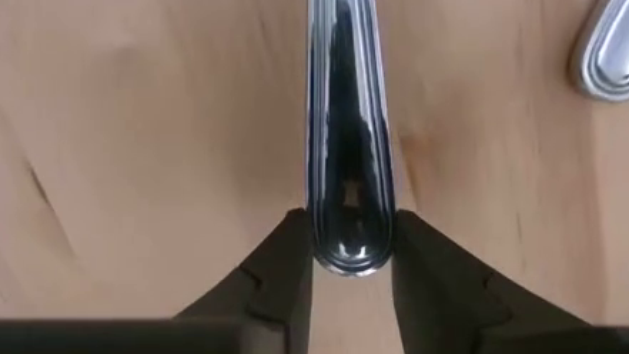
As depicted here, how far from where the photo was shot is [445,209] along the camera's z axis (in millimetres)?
131

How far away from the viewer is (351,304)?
141mm

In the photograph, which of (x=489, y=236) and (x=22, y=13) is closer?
(x=22, y=13)

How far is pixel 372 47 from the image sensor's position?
0.098 meters

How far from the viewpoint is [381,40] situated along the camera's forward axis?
115 mm

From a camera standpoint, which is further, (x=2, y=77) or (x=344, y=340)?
(x=344, y=340)

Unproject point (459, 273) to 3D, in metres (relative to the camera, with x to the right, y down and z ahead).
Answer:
(0.023, 0.015, 0.075)

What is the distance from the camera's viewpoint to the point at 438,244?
0.086 meters

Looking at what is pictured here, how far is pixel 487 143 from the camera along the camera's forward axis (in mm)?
125

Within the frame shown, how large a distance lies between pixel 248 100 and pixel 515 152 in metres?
0.074

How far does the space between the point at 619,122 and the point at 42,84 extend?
0.153 meters

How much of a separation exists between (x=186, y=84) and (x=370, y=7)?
0.167ft

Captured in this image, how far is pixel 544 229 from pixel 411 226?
6.1 centimetres

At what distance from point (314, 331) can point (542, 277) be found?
71mm

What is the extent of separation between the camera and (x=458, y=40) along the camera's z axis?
0.379 feet

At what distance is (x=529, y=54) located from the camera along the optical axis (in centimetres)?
11.7

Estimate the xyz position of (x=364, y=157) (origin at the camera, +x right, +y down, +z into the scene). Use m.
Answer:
(0.011, -0.004, 0.100)

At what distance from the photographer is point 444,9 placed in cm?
11.3

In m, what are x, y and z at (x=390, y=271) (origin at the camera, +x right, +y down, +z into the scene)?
(0.022, 0.028, 0.137)

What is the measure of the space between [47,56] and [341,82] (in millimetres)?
75
